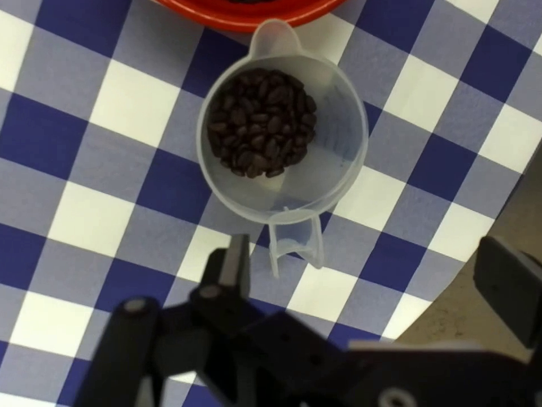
| nearer to lens (the point at x=5, y=42 / the point at x=293, y=304) | point at x=5, y=42 |
| larger camera distance the point at x=541, y=213 or the point at x=171, y=312 | point at x=541, y=213 |
| range to the point at x=250, y=126 (mm) | 253 |
